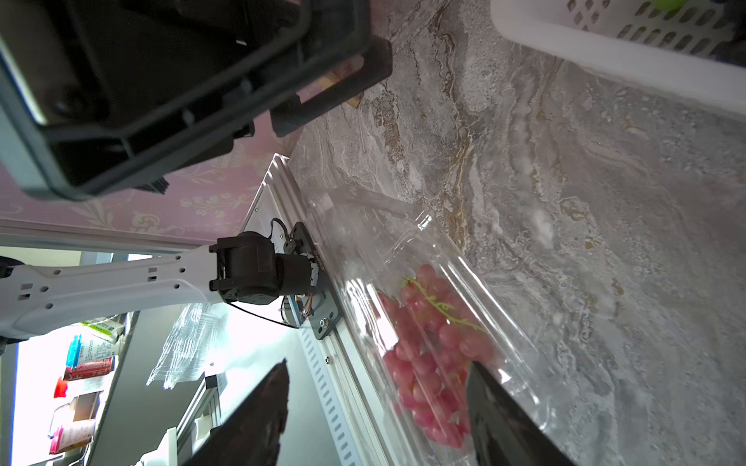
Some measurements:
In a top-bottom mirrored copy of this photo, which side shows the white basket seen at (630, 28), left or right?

right

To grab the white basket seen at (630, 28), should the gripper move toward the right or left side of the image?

right

